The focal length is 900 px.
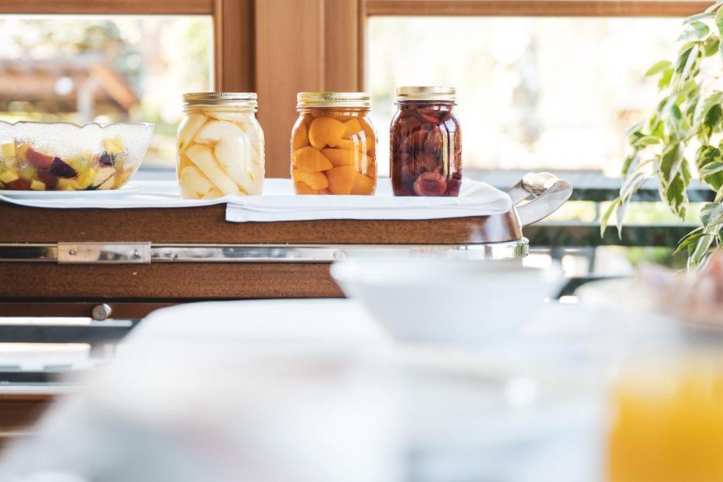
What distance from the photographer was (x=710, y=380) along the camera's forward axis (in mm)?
316

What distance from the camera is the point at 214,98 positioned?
3.82ft

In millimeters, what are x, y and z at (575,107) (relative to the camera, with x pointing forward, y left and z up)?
(1805, -432, 270)

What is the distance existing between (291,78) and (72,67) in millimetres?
469

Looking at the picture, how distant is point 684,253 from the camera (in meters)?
1.78

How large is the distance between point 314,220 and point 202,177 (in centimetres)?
17

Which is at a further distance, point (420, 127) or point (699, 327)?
point (420, 127)

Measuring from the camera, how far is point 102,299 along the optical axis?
44.0 inches

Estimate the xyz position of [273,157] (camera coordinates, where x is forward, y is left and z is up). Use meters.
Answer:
(1.69, 0.16, 0.16)

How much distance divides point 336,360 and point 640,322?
8.3 inches

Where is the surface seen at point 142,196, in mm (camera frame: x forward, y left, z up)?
(1149, 276, 56)

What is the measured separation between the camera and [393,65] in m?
1.77

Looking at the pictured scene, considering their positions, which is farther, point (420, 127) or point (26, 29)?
point (26, 29)

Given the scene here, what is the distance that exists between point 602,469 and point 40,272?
898mm

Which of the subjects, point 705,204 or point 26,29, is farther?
point 26,29

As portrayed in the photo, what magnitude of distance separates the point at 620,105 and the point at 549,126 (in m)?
0.15

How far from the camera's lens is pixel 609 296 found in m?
0.34

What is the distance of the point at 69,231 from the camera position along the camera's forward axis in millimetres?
1098

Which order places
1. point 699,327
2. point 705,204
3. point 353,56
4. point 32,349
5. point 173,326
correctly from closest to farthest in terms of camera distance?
1. point 699,327
2. point 173,326
3. point 32,349
4. point 705,204
5. point 353,56

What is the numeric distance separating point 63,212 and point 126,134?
0.17 meters

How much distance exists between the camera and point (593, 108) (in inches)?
71.0

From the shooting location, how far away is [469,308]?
1.64 feet

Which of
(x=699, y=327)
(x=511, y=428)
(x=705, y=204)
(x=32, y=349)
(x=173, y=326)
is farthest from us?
(x=705, y=204)
